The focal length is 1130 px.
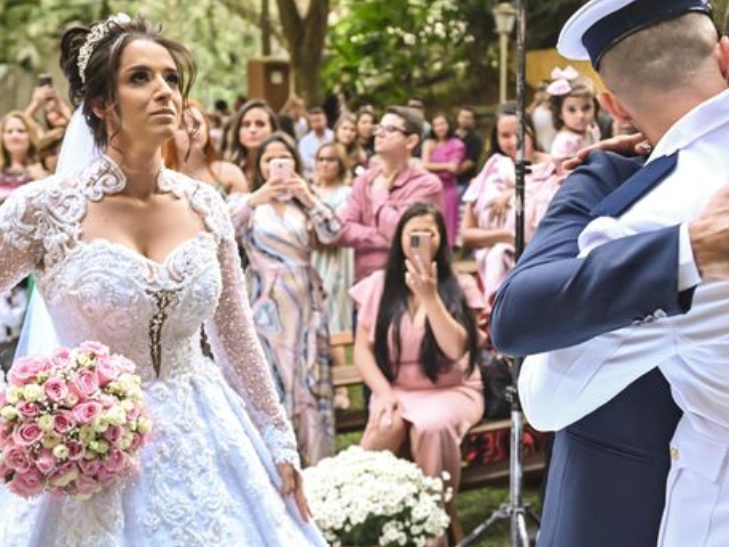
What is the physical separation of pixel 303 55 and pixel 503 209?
411 inches

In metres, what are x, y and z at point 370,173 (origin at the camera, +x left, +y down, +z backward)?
(-0.04, -0.61, -6.90)

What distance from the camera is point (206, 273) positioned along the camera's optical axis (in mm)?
2838

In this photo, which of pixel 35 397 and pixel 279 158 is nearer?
pixel 35 397

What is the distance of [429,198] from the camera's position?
6622 mm

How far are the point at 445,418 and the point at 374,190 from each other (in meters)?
2.15

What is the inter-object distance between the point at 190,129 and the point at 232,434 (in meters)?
0.81

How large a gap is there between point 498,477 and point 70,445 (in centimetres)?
316

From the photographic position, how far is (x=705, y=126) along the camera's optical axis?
1.54 metres

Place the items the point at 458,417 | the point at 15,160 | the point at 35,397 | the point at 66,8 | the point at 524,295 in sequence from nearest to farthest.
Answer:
the point at 524,295 < the point at 35,397 < the point at 458,417 < the point at 15,160 < the point at 66,8

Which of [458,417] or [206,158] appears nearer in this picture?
[458,417]

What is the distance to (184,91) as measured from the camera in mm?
2998

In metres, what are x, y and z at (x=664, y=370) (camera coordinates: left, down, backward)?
(-0.44, 0.14, -1.65)

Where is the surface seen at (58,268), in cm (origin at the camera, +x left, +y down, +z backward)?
(74, -1, -276)

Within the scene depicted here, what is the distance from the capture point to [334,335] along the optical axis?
6.97m

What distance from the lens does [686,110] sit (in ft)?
5.34

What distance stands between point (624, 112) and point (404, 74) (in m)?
19.1

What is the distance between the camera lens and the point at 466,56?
795 inches

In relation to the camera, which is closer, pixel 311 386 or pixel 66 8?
pixel 311 386

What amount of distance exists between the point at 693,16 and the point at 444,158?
1132 centimetres

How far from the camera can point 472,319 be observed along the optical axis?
513 centimetres

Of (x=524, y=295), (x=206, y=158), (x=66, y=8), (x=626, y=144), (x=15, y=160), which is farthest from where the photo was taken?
(x=66, y=8)

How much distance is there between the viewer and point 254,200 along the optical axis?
5.46 meters
